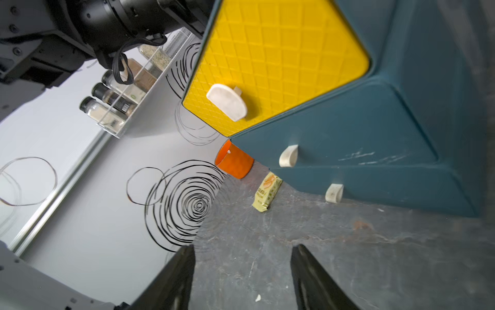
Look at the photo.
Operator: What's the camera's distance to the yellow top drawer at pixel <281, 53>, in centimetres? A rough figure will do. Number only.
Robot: 9
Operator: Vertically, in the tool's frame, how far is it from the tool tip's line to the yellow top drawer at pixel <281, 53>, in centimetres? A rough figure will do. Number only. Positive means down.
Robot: -9
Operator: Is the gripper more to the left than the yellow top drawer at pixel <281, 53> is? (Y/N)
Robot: Y
